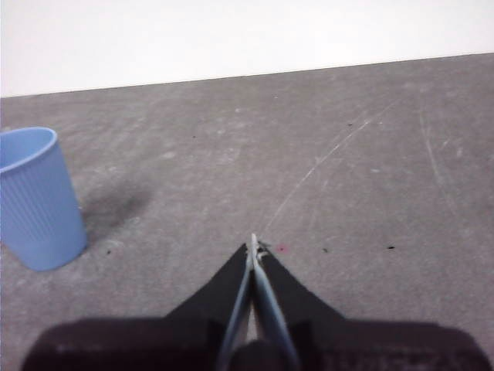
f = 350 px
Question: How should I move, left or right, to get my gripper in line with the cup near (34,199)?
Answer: left

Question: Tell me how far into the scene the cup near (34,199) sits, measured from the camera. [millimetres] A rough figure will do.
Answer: 267

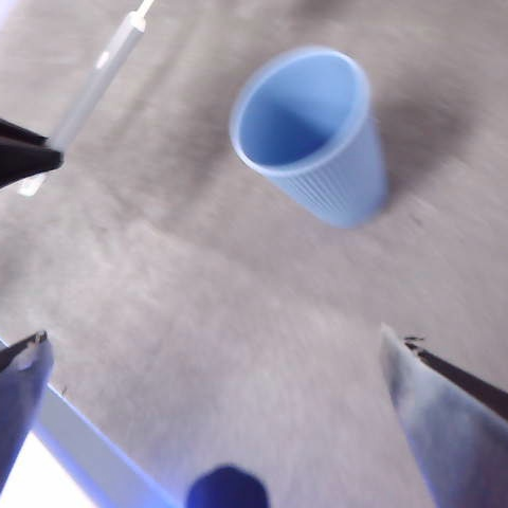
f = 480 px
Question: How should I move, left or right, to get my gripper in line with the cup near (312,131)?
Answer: right

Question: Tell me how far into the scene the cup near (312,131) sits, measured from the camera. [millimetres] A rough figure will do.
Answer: 343

